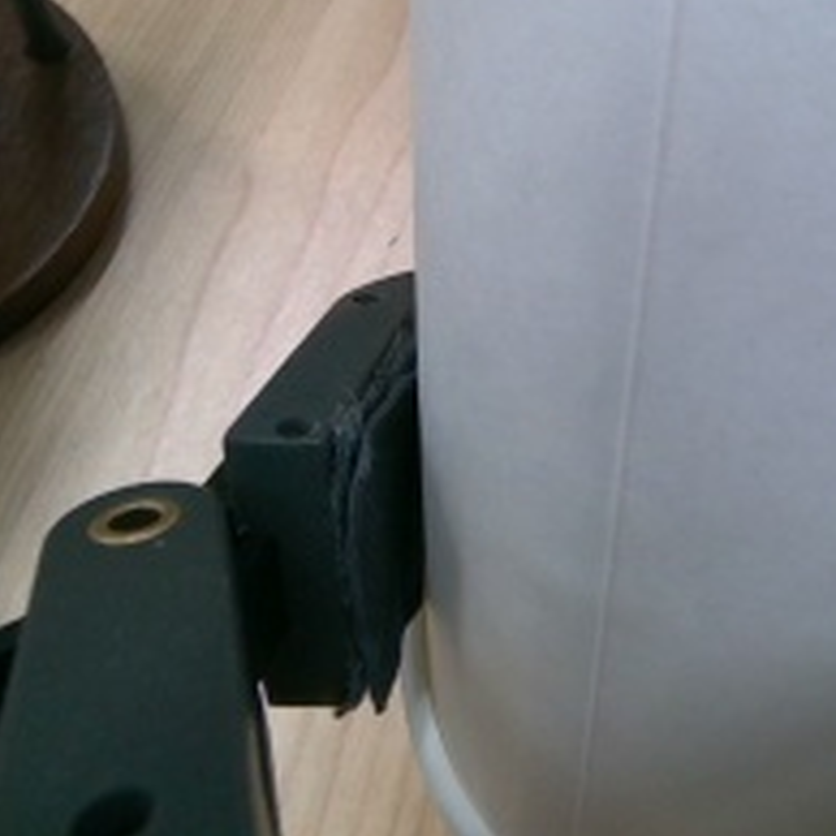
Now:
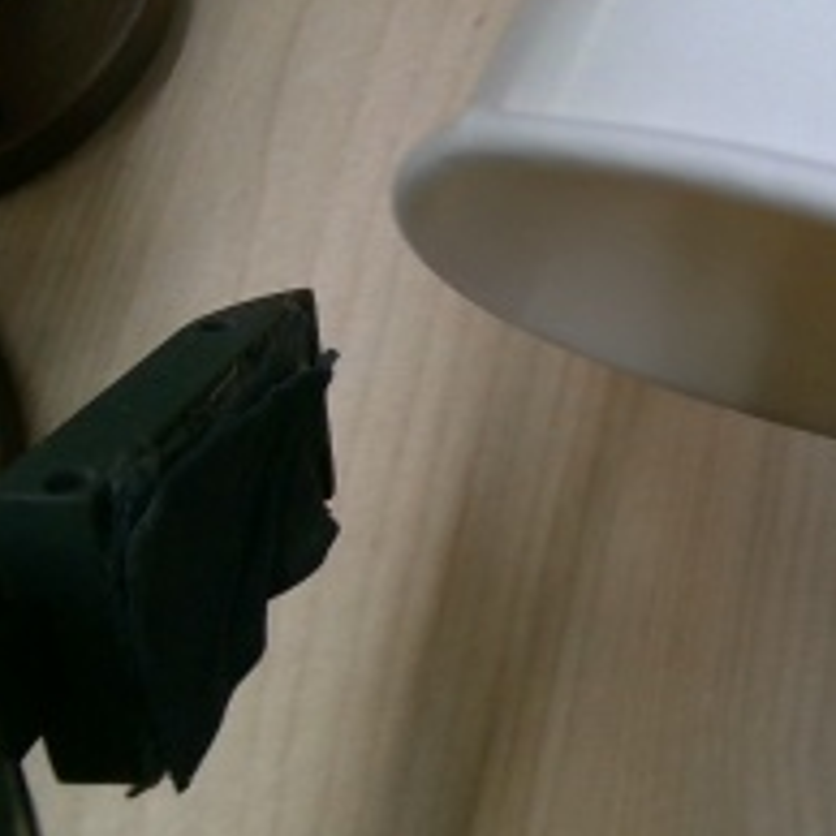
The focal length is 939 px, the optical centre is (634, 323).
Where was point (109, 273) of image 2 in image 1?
[13, 467]
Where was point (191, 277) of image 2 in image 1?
[94, 472]
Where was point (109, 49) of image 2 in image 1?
[43, 257]
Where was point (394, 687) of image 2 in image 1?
out of view
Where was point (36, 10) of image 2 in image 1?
out of view
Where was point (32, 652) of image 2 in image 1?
on the gripper
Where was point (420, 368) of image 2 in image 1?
hidden
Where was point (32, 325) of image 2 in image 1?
out of view
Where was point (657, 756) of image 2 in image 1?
out of view
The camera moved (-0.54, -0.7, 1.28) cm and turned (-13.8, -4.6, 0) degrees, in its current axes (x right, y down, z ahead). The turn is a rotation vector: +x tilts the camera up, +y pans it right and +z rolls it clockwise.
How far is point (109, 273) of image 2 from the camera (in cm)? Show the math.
Match in image 1: (13, 467)
Lens distortion: small
Without the rotation = (13, 467) rotated by (13.8, 4.6, 0) degrees = (120, 238)
Shift in y = 238 − 273 = -35 px
Pixels from centre = 238 − 323 = -85 px
Depth = (focal length × move down − pixels from centre × move ahead) / shift = (939 × (-0.7) − (-85) × 1.28) / (-35) = (-657.3 − (-108.8)) / (-35) = -548.5 / (-35) = 15.7 cm
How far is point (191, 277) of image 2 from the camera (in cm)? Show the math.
Match in image 1: (94, 472)
Lens distortion: small
Without the rotation = (94, 472) rotated by (13.8, 4.6, 0) degrees = (194, 243)
Shift in y = 243 − 277 = -34 px
Pixels from centre = 243 − 323 = -80 px
Depth = (focal length × move down − pixels from centre × move ahead) / shift = (939 × (-0.7) − (-80) × 1.28) / (-34) = (-657.3 − (-102.4)) / (-34) = -554.9 / (-34) = 16.3 cm
